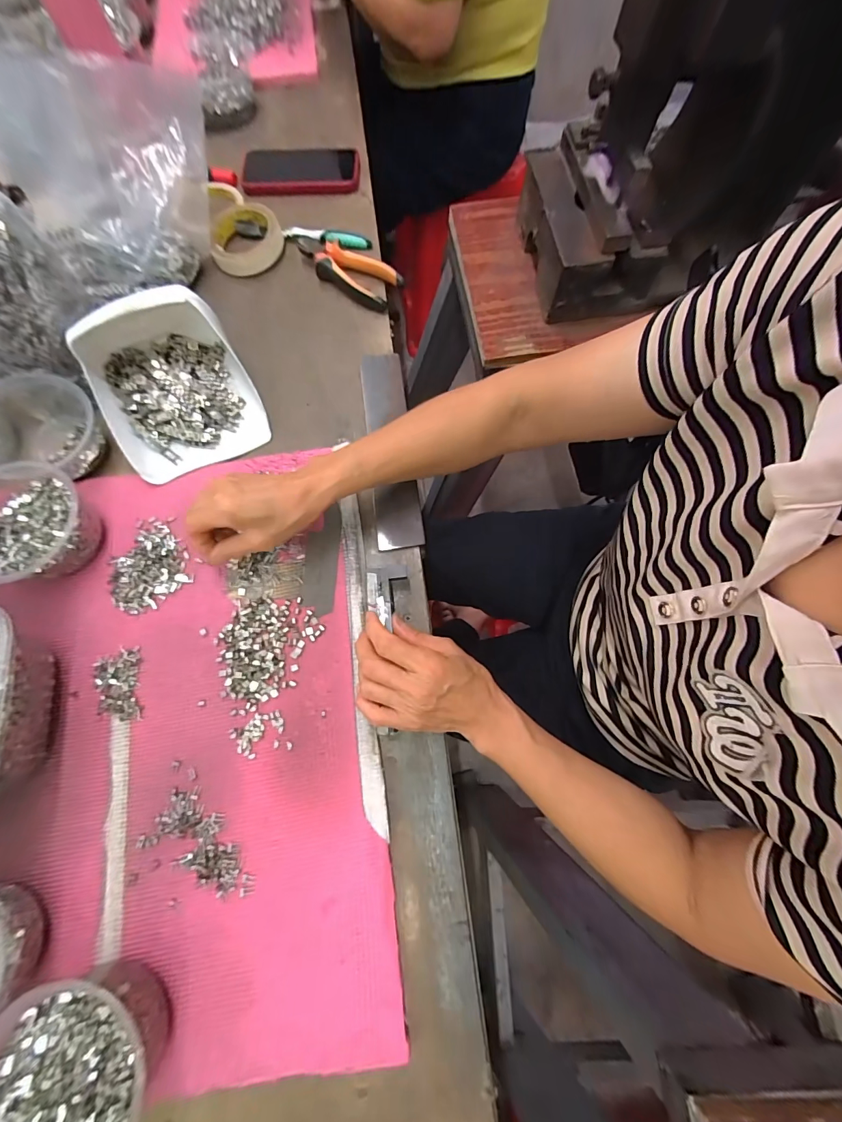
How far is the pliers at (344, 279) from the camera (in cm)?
51.3
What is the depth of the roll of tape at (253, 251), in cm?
52.6
